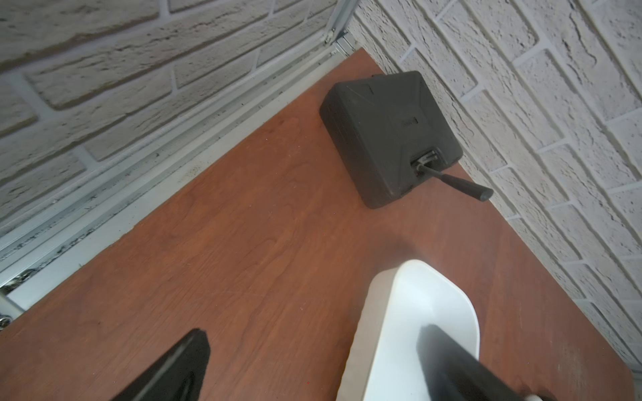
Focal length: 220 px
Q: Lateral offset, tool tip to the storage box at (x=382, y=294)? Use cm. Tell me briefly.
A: For the storage box at (x=382, y=294): 8.4 cm to the right.
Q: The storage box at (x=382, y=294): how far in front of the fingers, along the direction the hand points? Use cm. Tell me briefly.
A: 14.3 cm ahead.
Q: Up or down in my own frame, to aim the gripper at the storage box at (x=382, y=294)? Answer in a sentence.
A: To aim directly at the storage box at (x=382, y=294), the end effector must shift, in its own frame, down.
